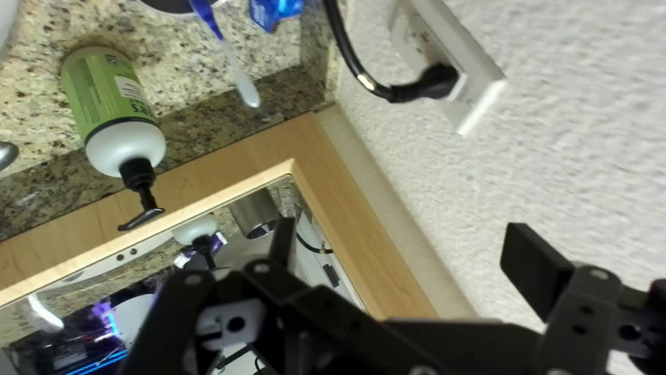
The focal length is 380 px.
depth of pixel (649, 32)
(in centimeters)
17.1 cm
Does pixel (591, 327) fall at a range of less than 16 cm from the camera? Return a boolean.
true
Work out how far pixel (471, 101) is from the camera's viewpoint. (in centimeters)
28.1 cm
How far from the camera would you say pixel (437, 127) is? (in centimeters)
34.8 cm
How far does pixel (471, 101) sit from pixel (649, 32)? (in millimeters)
117 mm
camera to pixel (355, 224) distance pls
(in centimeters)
46.1 cm
